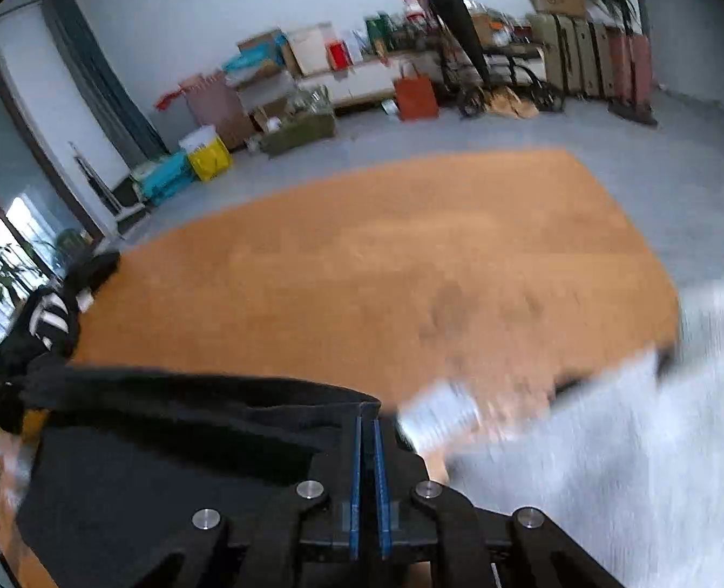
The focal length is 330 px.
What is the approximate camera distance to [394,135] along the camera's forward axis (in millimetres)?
1578

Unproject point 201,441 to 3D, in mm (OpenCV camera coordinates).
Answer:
(-83, 73, 141)

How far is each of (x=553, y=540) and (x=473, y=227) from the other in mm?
305

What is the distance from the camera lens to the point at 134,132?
6.342 ft

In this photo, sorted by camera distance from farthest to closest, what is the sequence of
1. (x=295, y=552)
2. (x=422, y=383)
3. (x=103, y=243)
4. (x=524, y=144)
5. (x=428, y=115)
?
(x=103, y=243)
(x=428, y=115)
(x=524, y=144)
(x=422, y=383)
(x=295, y=552)

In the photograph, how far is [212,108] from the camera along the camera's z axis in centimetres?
187.7

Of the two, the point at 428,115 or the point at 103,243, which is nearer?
the point at 428,115

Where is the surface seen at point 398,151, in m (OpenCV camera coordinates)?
(0.165, -0.661, 1.410)

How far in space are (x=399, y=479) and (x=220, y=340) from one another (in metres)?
0.277

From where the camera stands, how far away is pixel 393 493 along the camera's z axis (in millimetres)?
68

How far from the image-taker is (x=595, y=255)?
0.248 m

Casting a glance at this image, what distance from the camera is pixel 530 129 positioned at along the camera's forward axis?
4.312ft

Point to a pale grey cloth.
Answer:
(655,445)

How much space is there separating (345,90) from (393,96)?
30.6cm

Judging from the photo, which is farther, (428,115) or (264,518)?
(428,115)

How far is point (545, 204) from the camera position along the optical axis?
1.032ft

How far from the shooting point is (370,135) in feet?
5.464

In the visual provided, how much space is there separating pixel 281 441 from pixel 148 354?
29.7 centimetres
